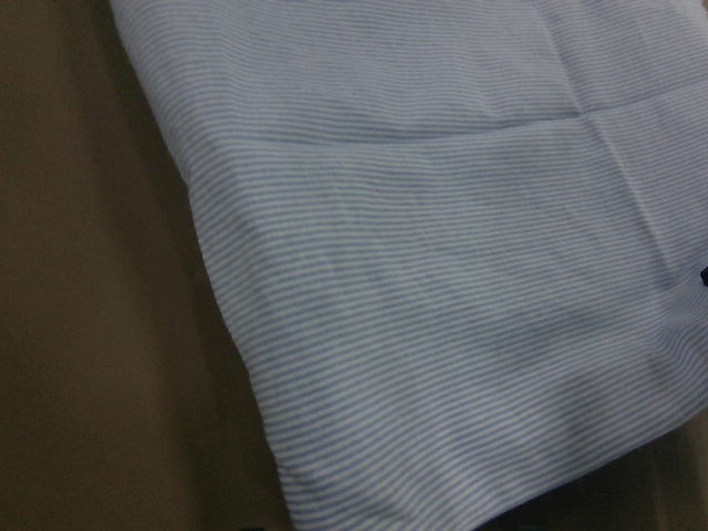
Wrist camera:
**Question:** Is the point at [262, 270] set back farther from the camera than the point at [550, 186]?
**Answer:** no

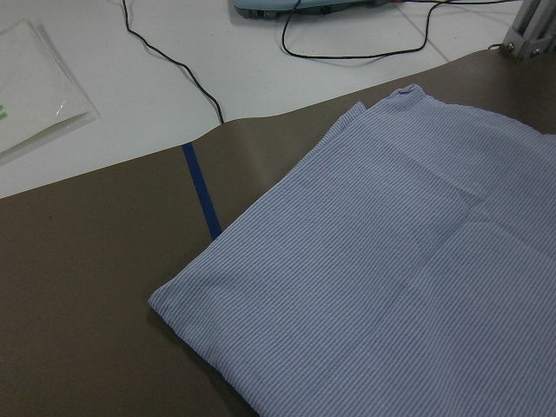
**Question:** Is the point at [94, 353] set back farther from the camera than the point at [118, 91]?
**Answer:** no

